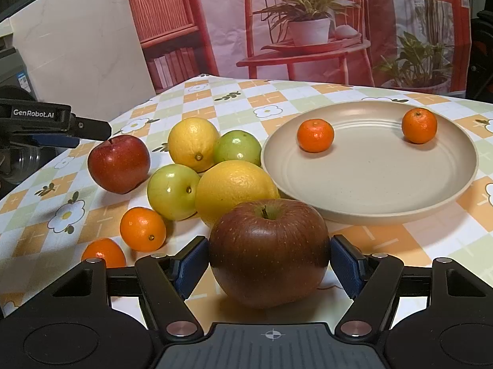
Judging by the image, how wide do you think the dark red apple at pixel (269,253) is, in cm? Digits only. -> 5.5
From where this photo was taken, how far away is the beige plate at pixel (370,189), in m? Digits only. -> 0.236
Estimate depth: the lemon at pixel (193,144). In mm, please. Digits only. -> 277
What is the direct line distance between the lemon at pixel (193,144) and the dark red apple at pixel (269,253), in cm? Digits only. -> 18.4
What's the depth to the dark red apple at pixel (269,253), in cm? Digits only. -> 11.8
